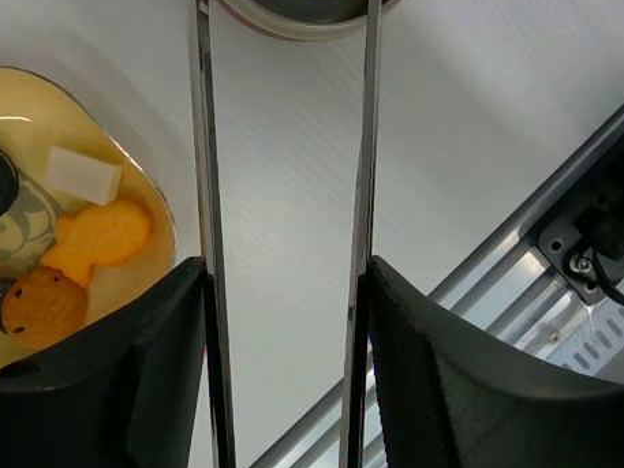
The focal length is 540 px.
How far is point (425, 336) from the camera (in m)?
0.089
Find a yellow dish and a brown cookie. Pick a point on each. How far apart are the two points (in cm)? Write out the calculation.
Yellow dish: at (10, 108), depth ≈ 26.4 cm
Brown cookie: at (44, 306), depth ≈ 27.7 cm
Difference across the image ≈ 10.2 cm
Depth difference = 27.7 - 26.4 = 1.3 cm
Total distance = √(difference across the image² + depth difference²) = √(10.2² + 1.3²) = 10.3 cm
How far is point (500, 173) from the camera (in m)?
0.327
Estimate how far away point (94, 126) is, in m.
0.252
